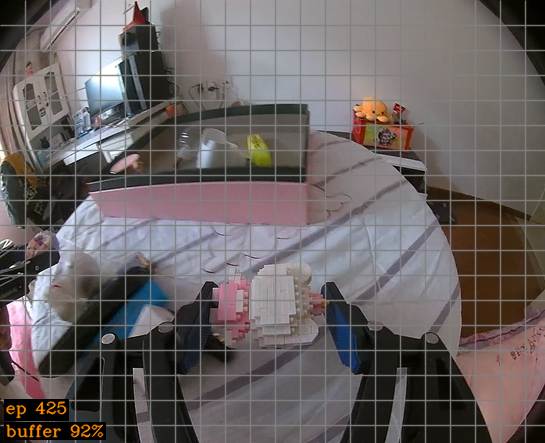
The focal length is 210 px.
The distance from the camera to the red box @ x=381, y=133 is 90.6 cm.
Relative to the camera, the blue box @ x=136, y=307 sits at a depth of 11.7 cm.
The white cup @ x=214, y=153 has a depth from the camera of 20.9 cm.
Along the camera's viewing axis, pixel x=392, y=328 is 11.2 cm out.
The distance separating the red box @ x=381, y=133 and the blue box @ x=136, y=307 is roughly 119.9 cm.
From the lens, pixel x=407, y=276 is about 13.6 cm away.
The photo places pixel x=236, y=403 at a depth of 9.1 cm.
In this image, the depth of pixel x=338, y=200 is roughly 20.5 cm.
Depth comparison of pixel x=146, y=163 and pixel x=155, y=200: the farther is pixel x=146, y=163.
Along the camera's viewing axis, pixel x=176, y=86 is 104.8 cm out.
